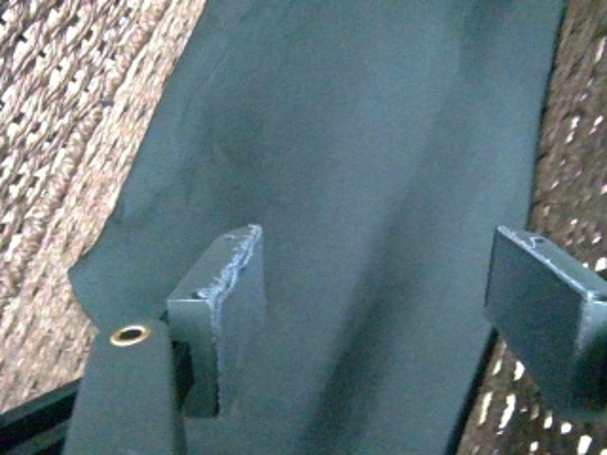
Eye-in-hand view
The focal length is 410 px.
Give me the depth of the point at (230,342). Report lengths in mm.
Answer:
78 millimeters.
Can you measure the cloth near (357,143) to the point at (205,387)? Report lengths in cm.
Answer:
11.4 centimeters.
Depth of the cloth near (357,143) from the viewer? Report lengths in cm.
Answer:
16.2 centimeters.
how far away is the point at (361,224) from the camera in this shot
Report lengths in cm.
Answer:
16.2 centimeters.
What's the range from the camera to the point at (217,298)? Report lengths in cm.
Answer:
7.2 centimeters.
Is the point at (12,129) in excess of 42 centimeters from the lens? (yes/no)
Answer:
No.
